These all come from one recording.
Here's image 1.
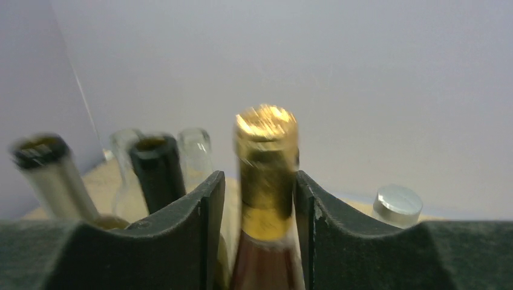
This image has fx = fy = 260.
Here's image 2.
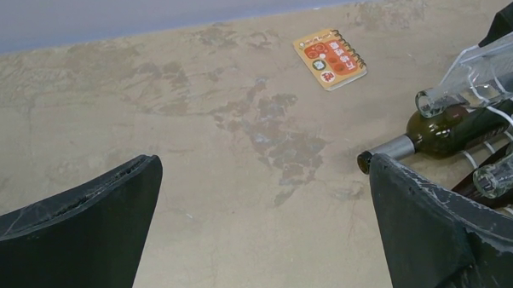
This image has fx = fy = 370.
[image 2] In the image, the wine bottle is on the right.
